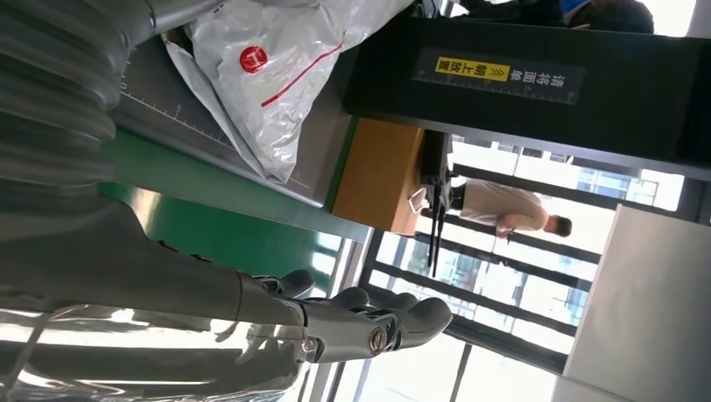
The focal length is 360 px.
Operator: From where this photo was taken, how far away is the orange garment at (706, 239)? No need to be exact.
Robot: can't see any orange garment
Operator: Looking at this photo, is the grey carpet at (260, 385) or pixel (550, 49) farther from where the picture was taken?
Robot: can't see any grey carpet
Operator: the depth at pixel (645, 64)? No need to be exact.
Robot: roughly 40 cm
Operator: In this picture, how far from the camera is pixel (357, 167)? No need to be exact.
Robot: roughly 63 cm
